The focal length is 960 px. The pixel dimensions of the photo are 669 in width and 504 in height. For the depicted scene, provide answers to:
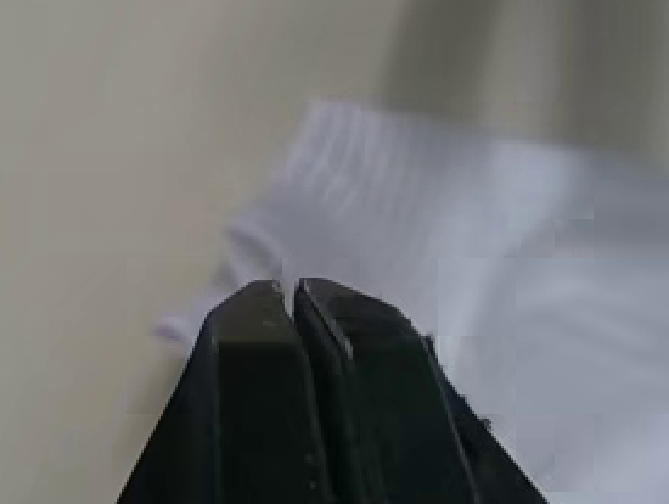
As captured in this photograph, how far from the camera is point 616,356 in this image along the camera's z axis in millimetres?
197

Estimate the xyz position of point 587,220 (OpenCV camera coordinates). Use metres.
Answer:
(0.054, -0.007, 0.218)

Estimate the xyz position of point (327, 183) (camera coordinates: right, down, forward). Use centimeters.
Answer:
(-0.2, -1.6, 22.4)

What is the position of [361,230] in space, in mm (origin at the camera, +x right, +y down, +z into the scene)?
(5, -5, 215)

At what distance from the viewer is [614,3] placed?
0.27 m

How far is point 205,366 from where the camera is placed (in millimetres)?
72

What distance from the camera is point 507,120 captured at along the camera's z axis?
236mm

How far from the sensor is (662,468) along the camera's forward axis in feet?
0.60

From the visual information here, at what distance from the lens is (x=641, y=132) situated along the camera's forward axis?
236 mm

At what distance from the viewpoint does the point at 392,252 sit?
21.1cm

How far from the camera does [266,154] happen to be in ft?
0.75

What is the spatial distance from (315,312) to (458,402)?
15 millimetres

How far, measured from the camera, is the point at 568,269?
0.686 ft
